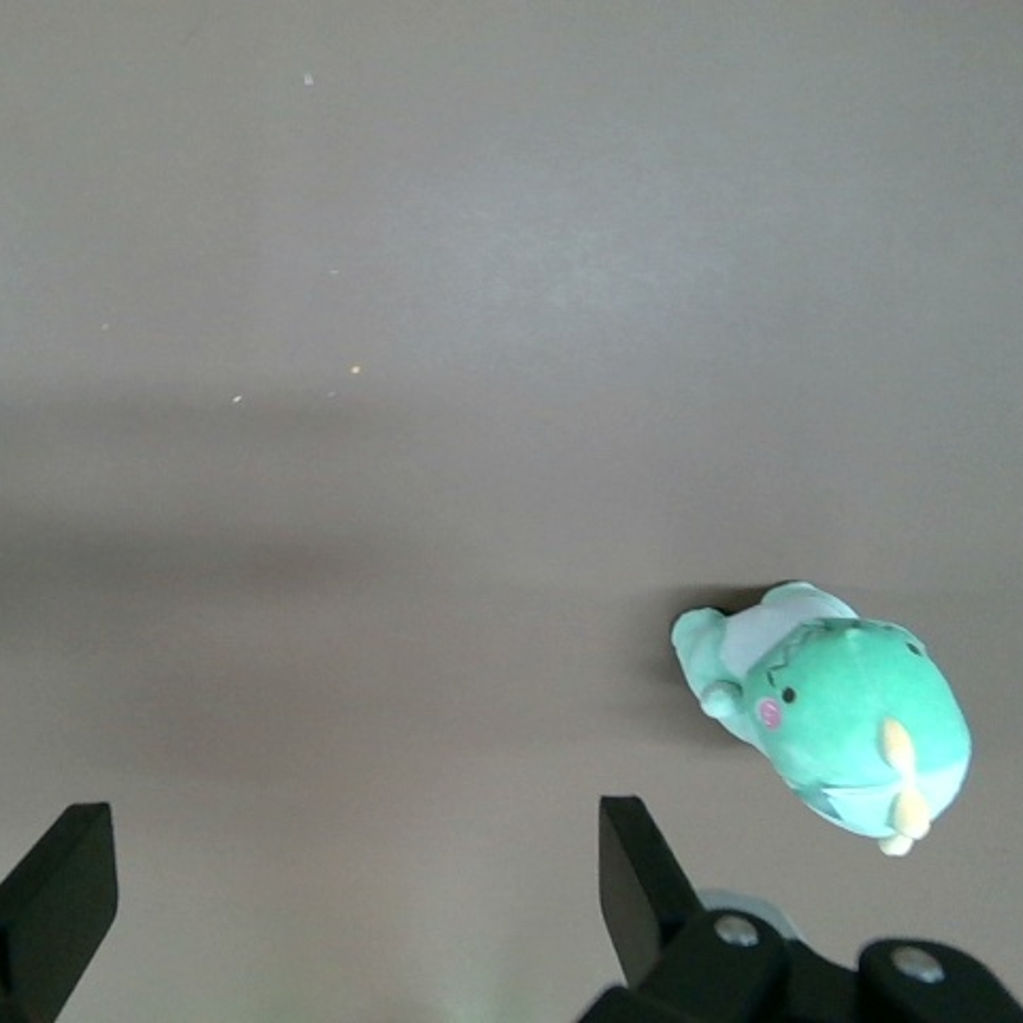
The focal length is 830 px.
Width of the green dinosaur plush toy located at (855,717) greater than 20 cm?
no
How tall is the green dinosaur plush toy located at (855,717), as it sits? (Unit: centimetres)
~18.1 cm
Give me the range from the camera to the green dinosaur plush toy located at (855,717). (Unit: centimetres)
~40.4 cm
